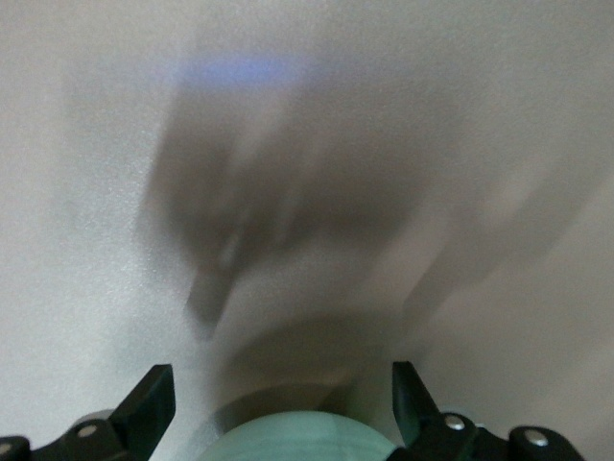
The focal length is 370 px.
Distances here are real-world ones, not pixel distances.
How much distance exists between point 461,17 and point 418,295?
0.104 m

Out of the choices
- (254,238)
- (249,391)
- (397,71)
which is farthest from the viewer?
(249,391)

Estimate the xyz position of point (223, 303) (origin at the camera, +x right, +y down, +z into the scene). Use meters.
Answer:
(-0.036, 0.030, 0.156)

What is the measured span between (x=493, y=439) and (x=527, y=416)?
0.432 feet

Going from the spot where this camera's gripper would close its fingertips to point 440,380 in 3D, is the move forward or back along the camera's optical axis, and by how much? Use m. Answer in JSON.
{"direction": "forward", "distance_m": 0.024}

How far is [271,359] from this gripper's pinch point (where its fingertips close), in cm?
1.2

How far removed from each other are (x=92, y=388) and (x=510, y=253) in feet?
0.654

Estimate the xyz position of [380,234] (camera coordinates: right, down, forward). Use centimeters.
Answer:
(2.7, 0.1, 14.3)

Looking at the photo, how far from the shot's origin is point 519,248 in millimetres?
150

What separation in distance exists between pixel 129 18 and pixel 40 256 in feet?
0.308

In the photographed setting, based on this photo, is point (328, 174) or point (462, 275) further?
point (462, 275)

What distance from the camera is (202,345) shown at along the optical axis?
0.167 m

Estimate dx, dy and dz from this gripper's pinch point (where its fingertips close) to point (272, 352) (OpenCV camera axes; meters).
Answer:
(-0.006, -0.004, 0.008)

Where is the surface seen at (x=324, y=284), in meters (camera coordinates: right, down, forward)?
(0.006, 0.022, 0.154)

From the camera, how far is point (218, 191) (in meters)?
0.131

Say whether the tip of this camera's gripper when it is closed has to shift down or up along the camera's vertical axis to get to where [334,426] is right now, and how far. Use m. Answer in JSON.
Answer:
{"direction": "down", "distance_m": 0.029}

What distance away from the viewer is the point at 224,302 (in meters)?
0.155

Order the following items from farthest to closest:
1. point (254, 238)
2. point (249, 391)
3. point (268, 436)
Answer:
1. point (249, 391)
2. point (268, 436)
3. point (254, 238)

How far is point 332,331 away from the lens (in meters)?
0.167

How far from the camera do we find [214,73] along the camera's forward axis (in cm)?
11.2

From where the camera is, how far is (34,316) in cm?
15.4

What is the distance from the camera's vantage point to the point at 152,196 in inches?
5.14

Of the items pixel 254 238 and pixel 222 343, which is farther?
pixel 222 343

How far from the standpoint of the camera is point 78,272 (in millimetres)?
144

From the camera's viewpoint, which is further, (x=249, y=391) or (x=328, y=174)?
(x=249, y=391)

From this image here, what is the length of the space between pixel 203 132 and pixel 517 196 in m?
0.116

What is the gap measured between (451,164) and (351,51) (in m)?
0.052
